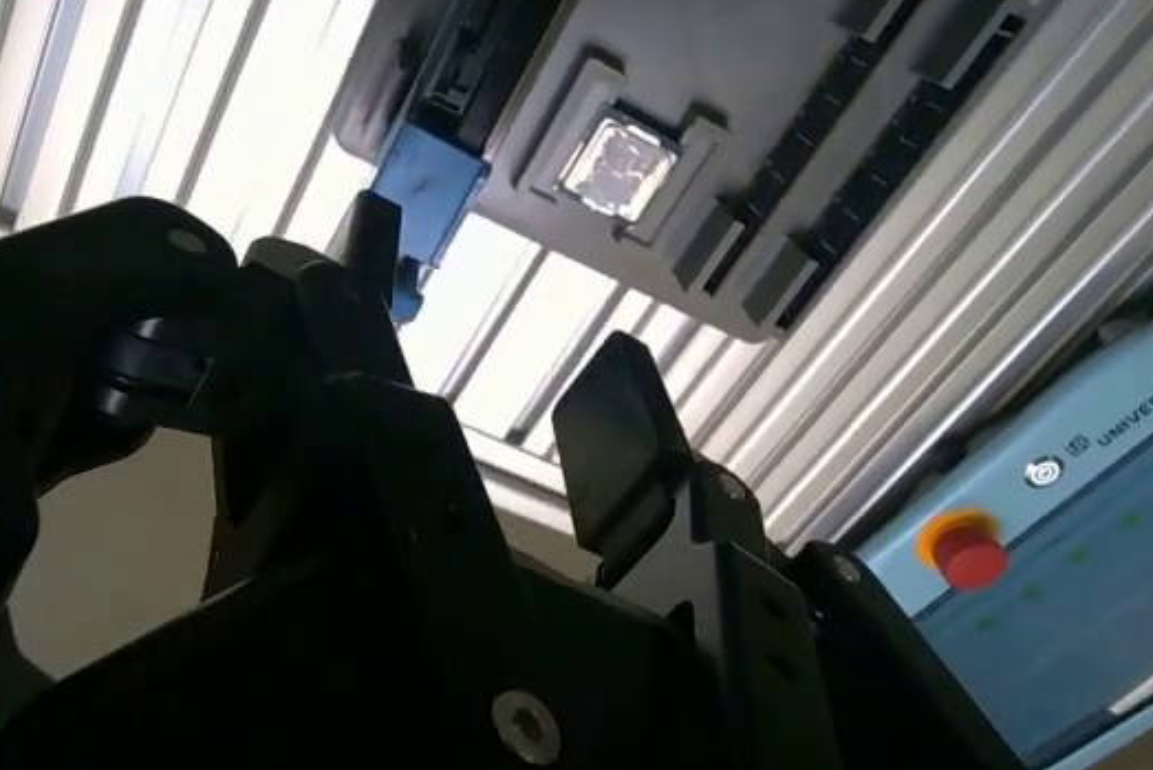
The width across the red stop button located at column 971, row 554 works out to 0.027 m.
